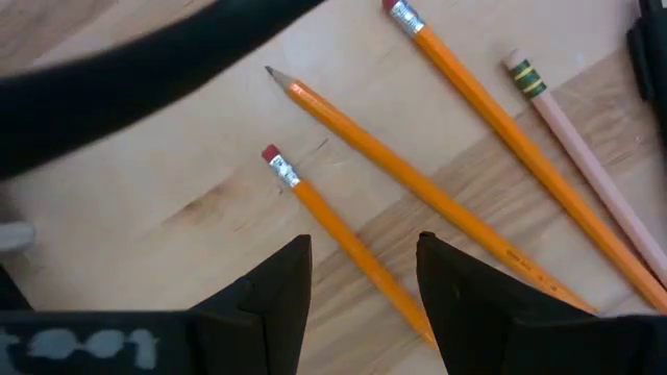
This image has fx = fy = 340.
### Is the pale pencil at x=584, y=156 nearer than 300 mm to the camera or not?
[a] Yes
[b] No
a

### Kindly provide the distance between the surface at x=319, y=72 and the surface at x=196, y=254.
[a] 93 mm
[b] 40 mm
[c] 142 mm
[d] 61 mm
a

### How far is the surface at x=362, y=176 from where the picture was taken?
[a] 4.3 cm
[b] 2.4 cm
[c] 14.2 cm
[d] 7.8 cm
c

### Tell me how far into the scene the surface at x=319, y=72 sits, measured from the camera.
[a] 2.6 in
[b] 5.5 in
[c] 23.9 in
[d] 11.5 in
b

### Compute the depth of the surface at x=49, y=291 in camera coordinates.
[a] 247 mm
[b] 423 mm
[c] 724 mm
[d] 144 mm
d

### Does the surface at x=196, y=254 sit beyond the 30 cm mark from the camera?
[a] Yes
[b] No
b

